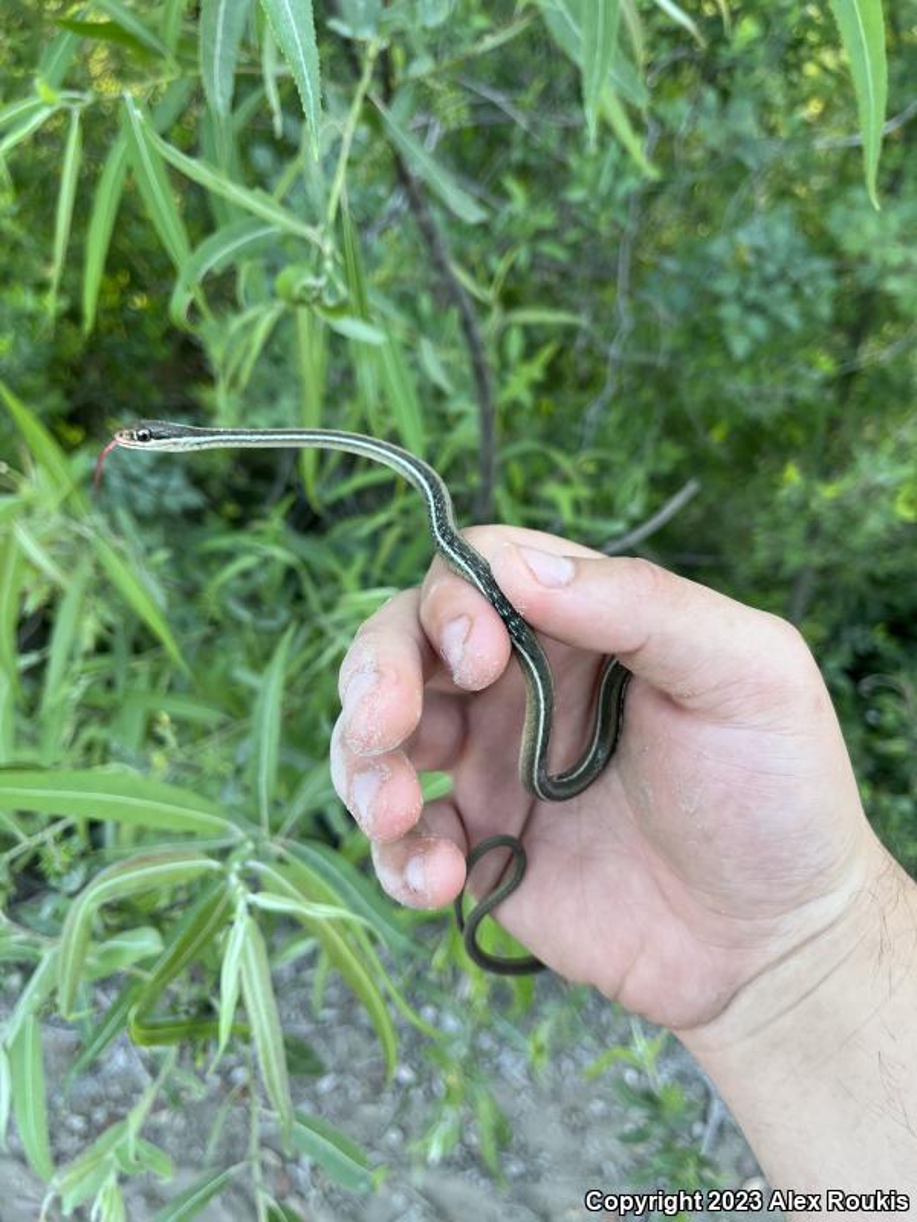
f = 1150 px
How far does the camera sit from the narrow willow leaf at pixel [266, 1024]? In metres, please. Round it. 0.33 m or so.
